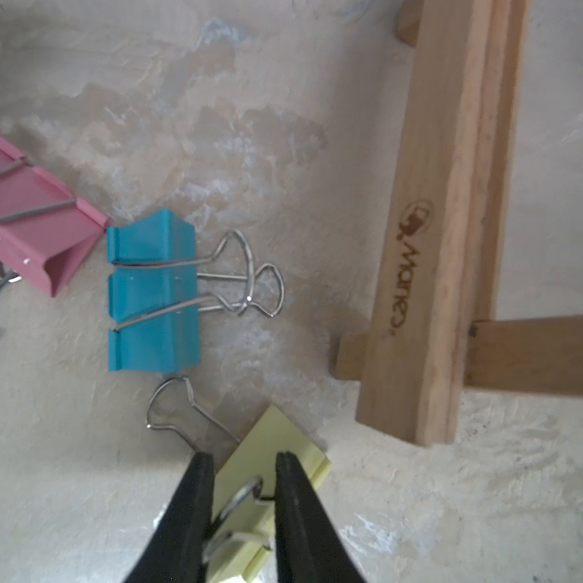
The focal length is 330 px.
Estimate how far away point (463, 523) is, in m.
0.144
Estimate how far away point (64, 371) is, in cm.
12.5
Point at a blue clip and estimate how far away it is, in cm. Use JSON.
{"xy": [155, 298], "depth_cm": 11.3}
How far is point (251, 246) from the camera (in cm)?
14.2
